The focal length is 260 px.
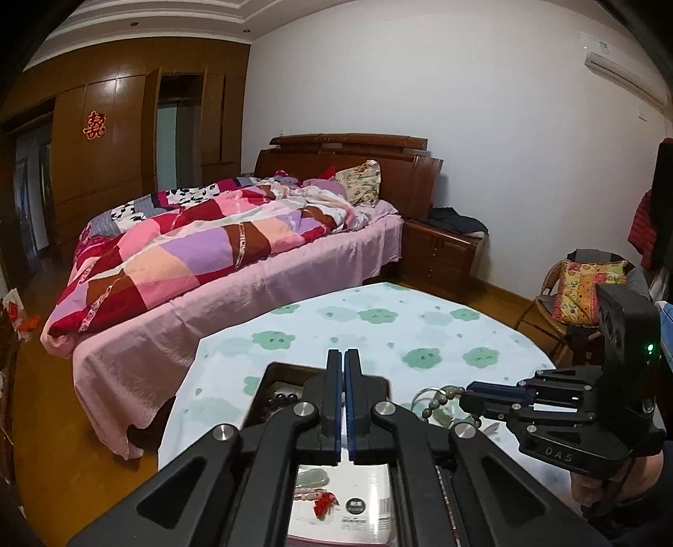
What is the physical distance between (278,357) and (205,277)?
0.587m

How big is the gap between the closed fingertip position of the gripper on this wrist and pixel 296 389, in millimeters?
208

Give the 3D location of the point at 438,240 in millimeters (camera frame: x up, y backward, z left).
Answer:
(318, -1558, -638)

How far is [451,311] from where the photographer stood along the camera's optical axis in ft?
1.588

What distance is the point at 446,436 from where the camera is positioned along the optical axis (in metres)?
0.067

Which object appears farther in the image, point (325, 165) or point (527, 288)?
point (325, 165)

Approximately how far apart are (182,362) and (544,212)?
2180 mm

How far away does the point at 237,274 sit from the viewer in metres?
0.882

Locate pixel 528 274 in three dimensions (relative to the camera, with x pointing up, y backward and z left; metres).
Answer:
(0.112, -1.551, -1.404)

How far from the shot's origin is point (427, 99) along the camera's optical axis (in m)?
1.516

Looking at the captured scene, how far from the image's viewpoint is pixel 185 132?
2552mm

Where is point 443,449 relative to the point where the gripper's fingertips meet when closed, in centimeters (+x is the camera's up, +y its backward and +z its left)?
(-1.3, 6.8, -3.2)

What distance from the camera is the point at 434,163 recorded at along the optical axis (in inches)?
61.94

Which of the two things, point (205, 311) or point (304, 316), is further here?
point (205, 311)

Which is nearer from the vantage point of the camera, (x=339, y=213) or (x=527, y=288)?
(x=339, y=213)

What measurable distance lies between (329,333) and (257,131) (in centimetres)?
328.9

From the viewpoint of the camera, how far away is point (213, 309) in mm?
775

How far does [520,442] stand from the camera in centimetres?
11.0

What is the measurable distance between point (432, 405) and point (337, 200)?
1370 millimetres

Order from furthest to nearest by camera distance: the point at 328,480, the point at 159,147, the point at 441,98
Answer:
the point at 159,147 > the point at 441,98 > the point at 328,480

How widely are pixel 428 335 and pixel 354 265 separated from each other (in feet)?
3.130

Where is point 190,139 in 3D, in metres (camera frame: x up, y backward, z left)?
(1.948, -2.517, 1.920)

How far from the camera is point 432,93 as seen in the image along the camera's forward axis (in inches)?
57.90

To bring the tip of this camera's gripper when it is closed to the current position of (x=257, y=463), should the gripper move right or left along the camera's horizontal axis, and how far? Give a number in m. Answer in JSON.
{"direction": "left", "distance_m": 0.021}

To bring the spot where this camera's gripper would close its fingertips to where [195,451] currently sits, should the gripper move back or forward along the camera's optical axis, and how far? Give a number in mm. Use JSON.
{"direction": "back", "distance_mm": 76}

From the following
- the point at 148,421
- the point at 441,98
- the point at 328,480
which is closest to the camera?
the point at 328,480

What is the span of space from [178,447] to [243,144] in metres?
3.689
